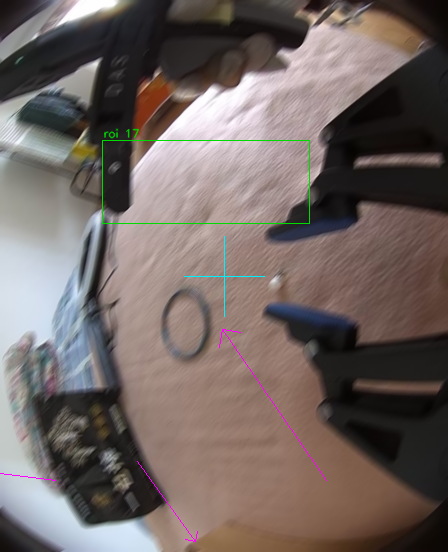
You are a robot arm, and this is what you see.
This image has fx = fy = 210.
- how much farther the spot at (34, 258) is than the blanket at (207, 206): 0.963 meters
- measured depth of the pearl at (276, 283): 0.145 meters
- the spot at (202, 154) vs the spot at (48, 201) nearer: the spot at (202, 154)
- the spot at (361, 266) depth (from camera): 0.111 meters
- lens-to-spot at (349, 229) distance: 0.119 meters
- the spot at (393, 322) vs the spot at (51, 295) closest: the spot at (393, 322)
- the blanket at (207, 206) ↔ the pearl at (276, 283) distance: 0.119 meters
